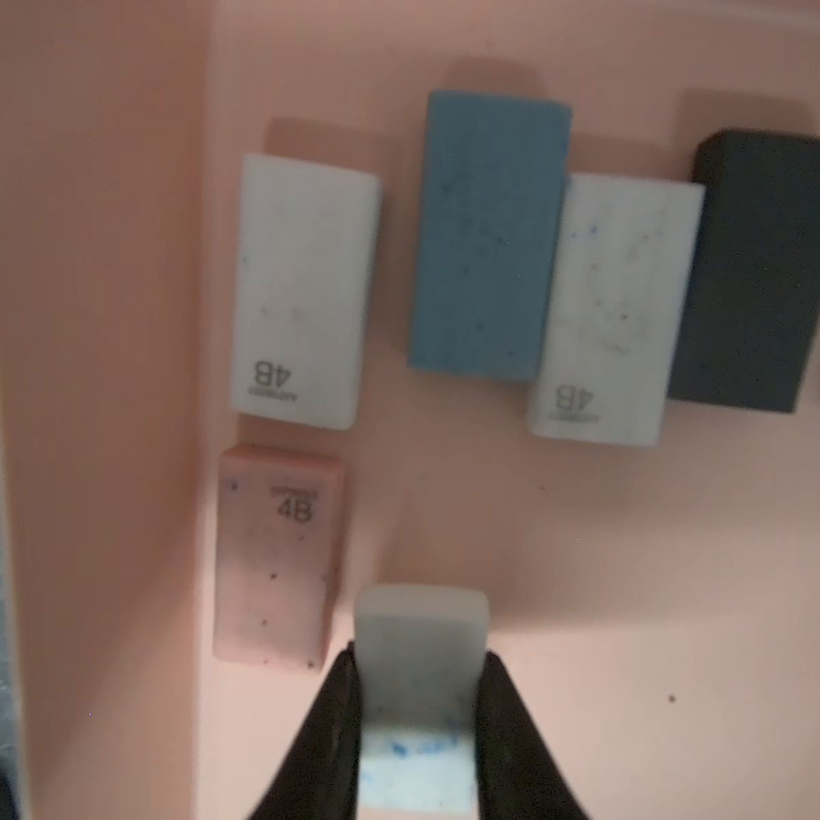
**Question:** would the pink eraser at (279, 557) be more than 14 mm across
Reply YES or NO.
**Answer:** YES

**Question:** wondering how long the pink eraser at (279, 557) is
Measure in millimetres. Leave out the unit.
**Answer:** 47

**Question:** The storage box or the white eraser at (421, 700), which one's closer?
**Answer:** white eraser

**Question:** camera to the pink eraser at (279, 557) distance pls
Measure in millimetres. Leave out the unit.
**Answer:** 100

